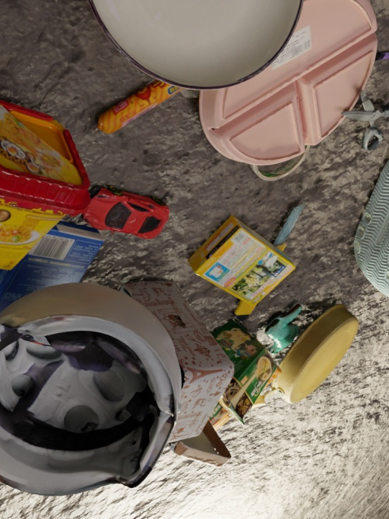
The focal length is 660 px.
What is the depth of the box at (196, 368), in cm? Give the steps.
Edge pixels: (160, 279), (219, 466)
True size ≈ 25.7 cm
Size in pixels = sqrt((219 - 160)^2 + (466 - 279)^2) = 196 px
Depth = focal length * true size / size in pixels = 660 * 25.7 / 196 = 86.5 cm
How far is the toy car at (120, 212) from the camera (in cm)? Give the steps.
Edge pixels: (88, 204), (165, 224)
True size ≈ 8.8 cm
Size in pixels = sqrt((165 - 88)^2 + (224 - 204)^2) = 80 px
Depth = focal length * true size / size in pixels = 660 * 8.8 / 80 = 72.6 cm
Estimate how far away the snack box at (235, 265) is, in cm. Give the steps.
Edge pixels: (211, 235), (270, 292)
True size ≈ 11.2 cm
Size in pixels = sqrt((270 - 211)^2 + (292 - 235)^2) = 82 px
Depth = focal length * true size / size in pixels = 660 * 11.2 / 82 = 90.1 cm
